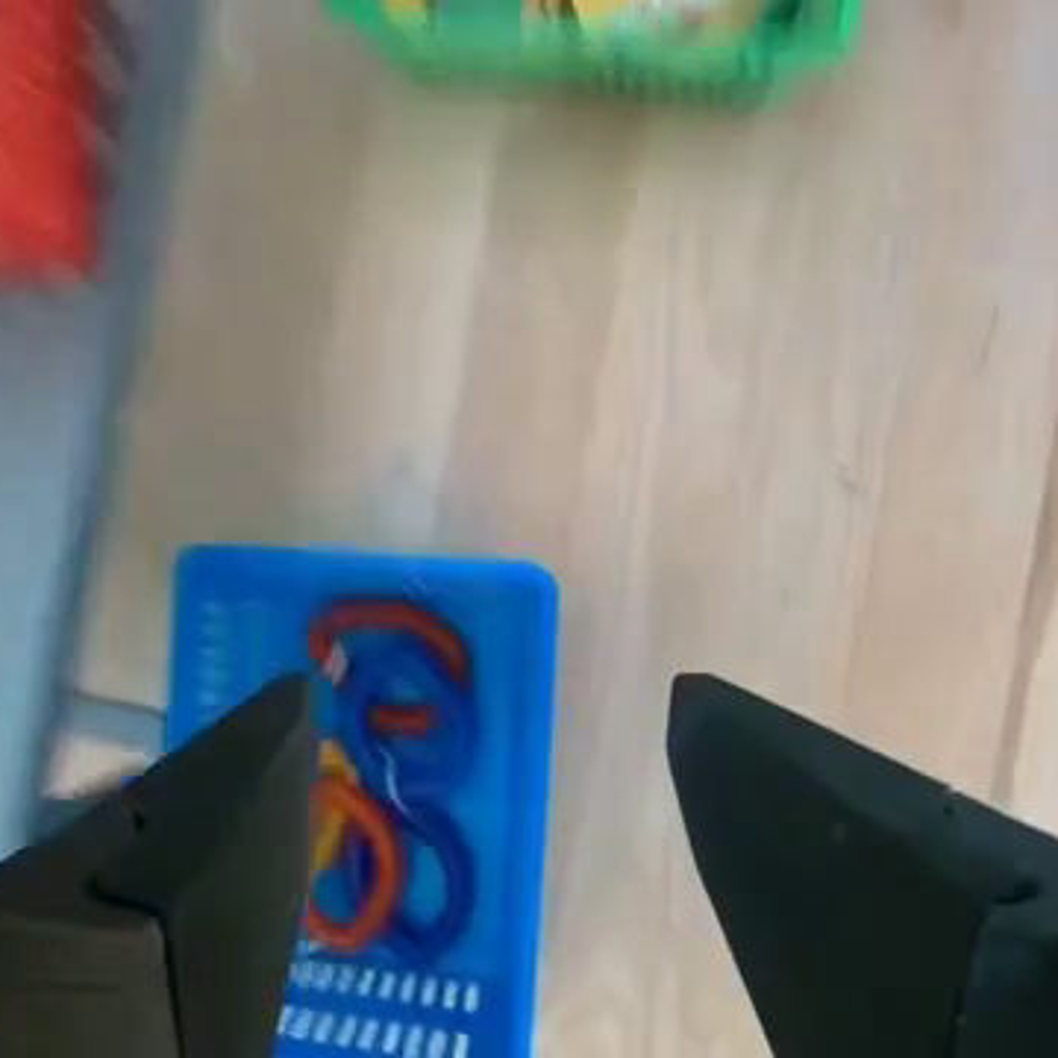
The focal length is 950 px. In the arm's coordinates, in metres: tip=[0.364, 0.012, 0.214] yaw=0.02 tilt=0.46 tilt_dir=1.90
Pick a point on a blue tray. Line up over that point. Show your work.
Blue tray: pixel (357, 794)
Where the gripper would land: (539, 653)
Offset right in the picture ≈ -0.060 m
Offset up in the picture ≈ -0.046 m
Picture right, in the arm's axes = (cos(yaw), sin(yaw)) = (cos(0.02), sin(0.02)) = (1.000, 0.020)
Picture up, in the arm's axes = (-sin(yaw), cos(yaw)) = (-0.020, 1.000)
Move = offset right × picture right + offset up × picture up = -0.060 × (1.000, 0.020) + (-0.046) × (-0.020, 1.000) = (-0.059, -0.047) m
New position = tip + move = (0.364, 0.012) + (-0.059, -0.047) = (0.305, -0.035) m
Distance to move = √((-0.059)² + (-0.047)²) = 0.075 m
Lined up before the move (within 0.02 m)? 0.075 ≥ 0.02, so no
